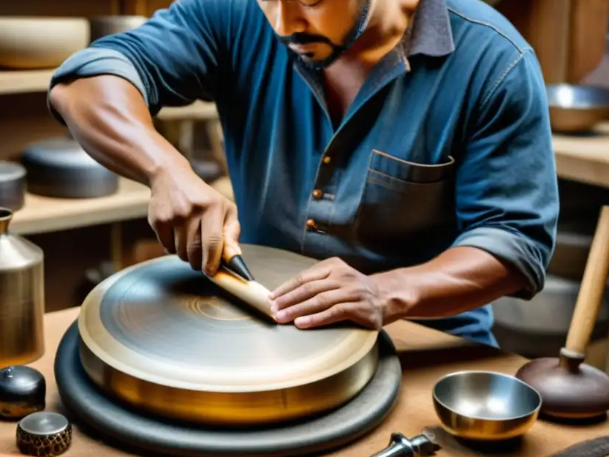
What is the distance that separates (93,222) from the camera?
3534mm

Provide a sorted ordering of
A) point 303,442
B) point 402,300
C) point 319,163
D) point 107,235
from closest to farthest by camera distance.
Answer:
point 303,442
point 402,300
point 319,163
point 107,235

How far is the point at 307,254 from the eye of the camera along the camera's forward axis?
2144 millimetres

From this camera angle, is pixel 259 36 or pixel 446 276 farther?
pixel 259 36

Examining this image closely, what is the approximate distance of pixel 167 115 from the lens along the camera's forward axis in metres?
3.87

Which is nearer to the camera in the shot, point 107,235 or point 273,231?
point 273,231

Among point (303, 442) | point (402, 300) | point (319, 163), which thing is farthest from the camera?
point (319, 163)

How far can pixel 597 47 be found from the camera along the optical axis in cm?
402

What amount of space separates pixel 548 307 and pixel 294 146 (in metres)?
1.71

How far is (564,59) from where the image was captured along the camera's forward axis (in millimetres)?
4098

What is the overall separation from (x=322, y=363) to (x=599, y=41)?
2940 millimetres

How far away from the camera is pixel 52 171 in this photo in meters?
3.51

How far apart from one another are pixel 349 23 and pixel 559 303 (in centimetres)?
200

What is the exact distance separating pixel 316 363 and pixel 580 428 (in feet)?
1.46

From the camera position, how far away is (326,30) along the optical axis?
1826mm

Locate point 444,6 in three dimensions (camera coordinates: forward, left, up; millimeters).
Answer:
(2045, -285, 451)

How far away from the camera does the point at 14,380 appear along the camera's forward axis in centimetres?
153

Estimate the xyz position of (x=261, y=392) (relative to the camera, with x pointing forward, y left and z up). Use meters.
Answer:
(1.40, 0.06, -0.23)

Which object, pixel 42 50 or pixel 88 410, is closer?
pixel 88 410

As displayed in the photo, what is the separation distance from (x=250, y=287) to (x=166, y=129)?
102 inches

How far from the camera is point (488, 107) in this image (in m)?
1.97

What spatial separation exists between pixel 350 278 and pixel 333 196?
0.47 metres

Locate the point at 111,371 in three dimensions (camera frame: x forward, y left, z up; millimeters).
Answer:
(1457, 281, -209)
